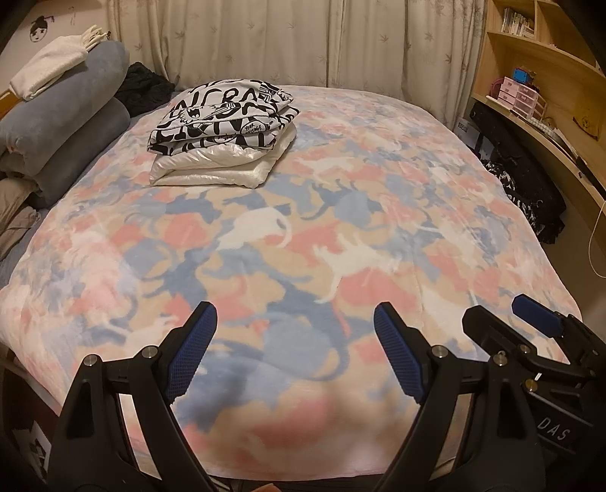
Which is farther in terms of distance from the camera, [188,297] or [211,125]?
[211,125]

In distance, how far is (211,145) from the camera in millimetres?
465

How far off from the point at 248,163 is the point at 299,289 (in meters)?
0.319

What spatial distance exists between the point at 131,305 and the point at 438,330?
500mm

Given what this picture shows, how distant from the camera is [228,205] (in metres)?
0.463

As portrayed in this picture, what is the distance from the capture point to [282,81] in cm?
126.6

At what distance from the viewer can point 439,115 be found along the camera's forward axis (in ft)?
3.974

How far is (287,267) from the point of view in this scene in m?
0.374

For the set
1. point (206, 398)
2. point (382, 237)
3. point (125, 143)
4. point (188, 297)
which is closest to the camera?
point (206, 398)

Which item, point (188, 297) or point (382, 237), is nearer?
point (188, 297)

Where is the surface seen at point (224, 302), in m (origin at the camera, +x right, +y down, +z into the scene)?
(-0.112, 0.090, 0.320)

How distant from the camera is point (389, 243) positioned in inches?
17.03

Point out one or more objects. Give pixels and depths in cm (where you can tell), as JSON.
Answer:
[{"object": "pastel cat-print blanket", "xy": [379, 212], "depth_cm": 49.5}, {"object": "black-and-white printed garment", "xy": [224, 114]}, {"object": "white glossy garment", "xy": [212, 167], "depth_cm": 47.9}]

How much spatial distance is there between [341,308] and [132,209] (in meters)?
0.516

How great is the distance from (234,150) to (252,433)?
20.29 inches

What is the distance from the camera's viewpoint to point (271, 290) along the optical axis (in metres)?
0.343

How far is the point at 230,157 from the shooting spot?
47.6 cm

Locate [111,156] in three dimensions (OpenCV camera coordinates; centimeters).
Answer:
(-71.6, -31.9, 61.2)
